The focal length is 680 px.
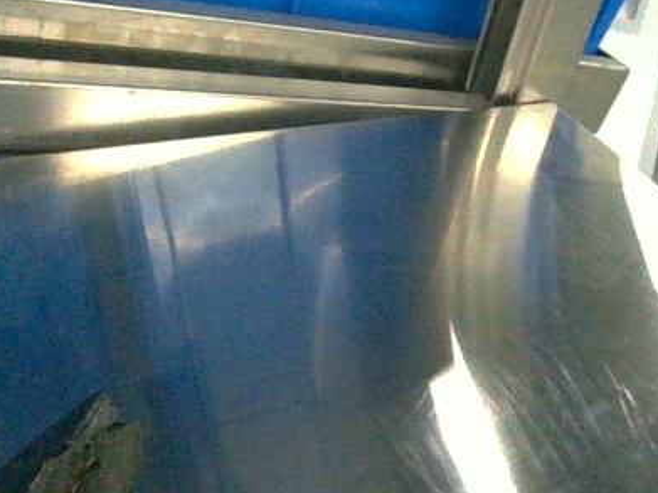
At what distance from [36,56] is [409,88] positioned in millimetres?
255

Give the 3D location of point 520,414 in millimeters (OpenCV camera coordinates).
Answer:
(80, 71, 281)

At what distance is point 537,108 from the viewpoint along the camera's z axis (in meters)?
0.528

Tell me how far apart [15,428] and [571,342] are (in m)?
0.243

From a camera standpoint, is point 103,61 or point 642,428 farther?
point 103,61

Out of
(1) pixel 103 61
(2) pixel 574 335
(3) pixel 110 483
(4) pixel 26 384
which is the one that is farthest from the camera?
(1) pixel 103 61

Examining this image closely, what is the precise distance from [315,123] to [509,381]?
24.4 cm

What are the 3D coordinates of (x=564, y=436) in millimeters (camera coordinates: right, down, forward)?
(97, 79, 275)

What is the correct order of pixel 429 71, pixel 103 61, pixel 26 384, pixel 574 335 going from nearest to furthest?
pixel 26 384 → pixel 574 335 → pixel 103 61 → pixel 429 71

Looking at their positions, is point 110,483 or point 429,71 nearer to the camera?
point 110,483

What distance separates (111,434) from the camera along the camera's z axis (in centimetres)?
9.0

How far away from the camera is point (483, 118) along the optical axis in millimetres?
498

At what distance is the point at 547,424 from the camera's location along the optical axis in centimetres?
27.9

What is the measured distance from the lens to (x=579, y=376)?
1.003ft

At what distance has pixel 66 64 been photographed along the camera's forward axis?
15.37 inches

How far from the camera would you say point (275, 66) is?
47.4 cm

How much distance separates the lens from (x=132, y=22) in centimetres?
41.6

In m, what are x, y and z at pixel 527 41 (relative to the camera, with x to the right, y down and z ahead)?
(0.142, -0.147, 0.486)

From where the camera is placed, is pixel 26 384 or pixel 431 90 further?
pixel 431 90

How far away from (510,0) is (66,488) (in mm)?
460

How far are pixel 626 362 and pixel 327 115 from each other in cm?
25.7

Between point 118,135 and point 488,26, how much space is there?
0.269 metres

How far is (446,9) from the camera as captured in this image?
1.741 feet
